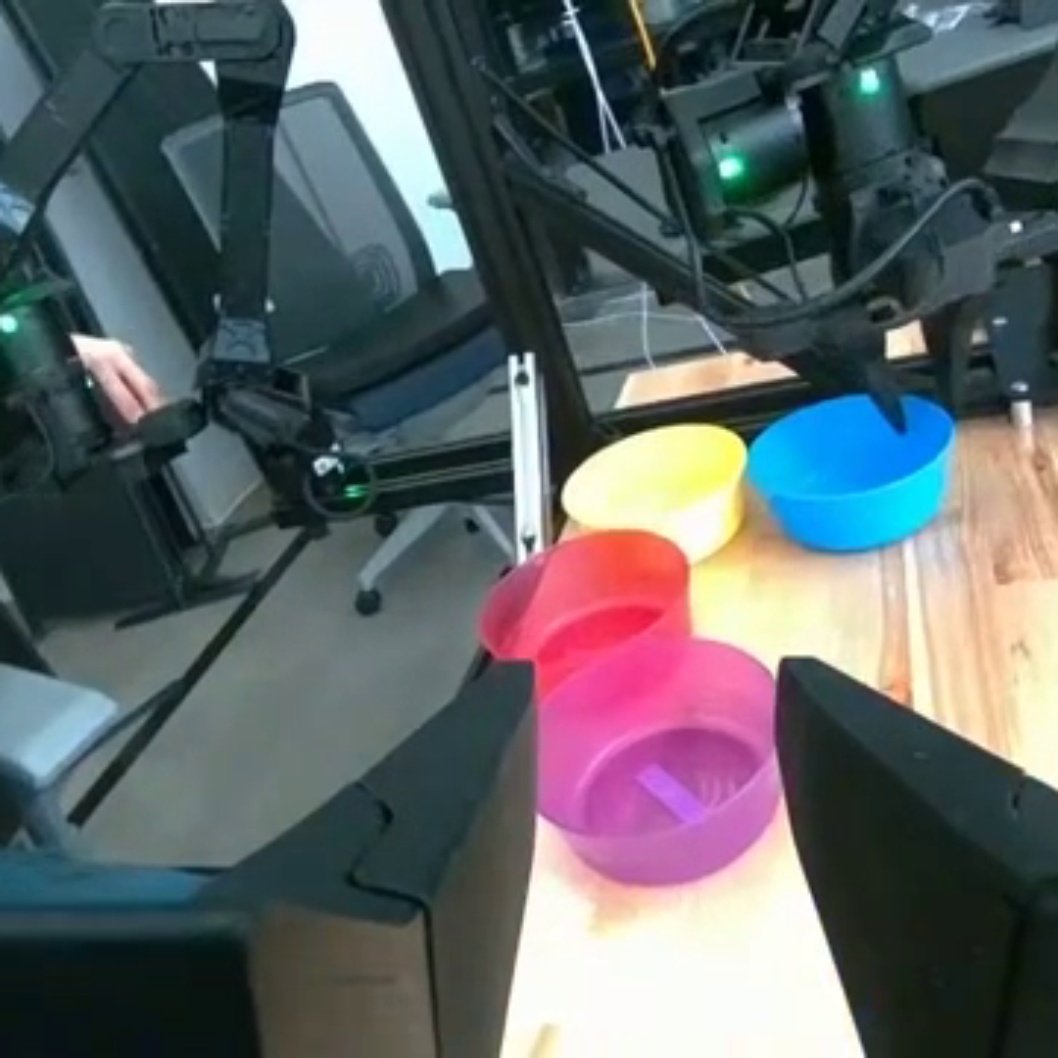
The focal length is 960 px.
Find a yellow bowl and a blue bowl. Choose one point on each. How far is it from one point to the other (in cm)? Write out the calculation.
Yellow bowl: at (662, 483), depth ≈ 63.8 cm
Blue bowl: at (844, 442), depth ≈ 60.8 cm
Offset in the image plane ≈ 11.6 cm
Depth offset = 63.8 - 60.8 = 3.0 cm
Distance = sqrt(offset in the image plane^2 + depth offset^2) = sqrt(11.6^2 + 3.0^2) = 12.0 cm
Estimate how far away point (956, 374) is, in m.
0.570
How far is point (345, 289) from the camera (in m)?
2.476
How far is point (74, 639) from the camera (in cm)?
297.3
